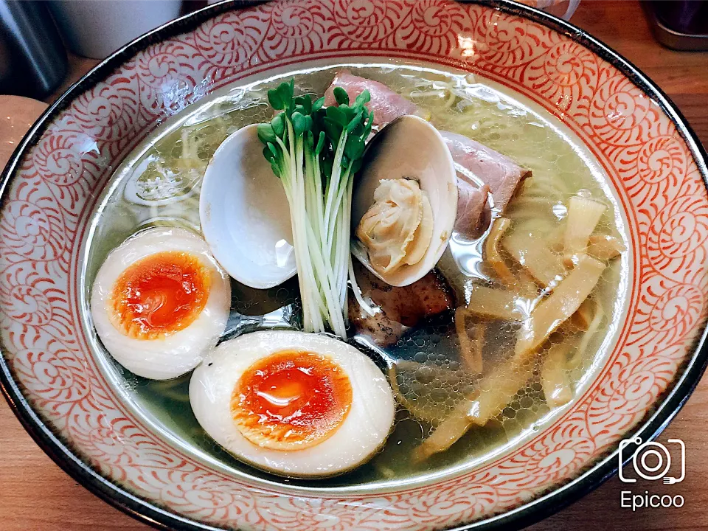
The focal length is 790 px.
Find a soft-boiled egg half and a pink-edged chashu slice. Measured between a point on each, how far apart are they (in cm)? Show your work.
Soft-boiled egg half: at (293, 402), depth ≈ 20.3 cm
Pink-edged chashu slice: at (379, 97), depth ≈ 25.8 cm
Difference in the image plane ≈ 9.3 cm
Depth difference = 25.8 − 20.3 = 5.5 cm
Total distance = √(difference in the image plane² + depth difference²) = √(9.3² + 5.5²) = 10.8 cm
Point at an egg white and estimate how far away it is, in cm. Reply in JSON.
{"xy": [318, 456], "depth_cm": 19.8}
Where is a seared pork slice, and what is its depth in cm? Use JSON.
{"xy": [397, 305], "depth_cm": 22.3}
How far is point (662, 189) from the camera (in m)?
0.229
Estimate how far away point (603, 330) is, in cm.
22.1
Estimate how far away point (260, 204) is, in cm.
23.9
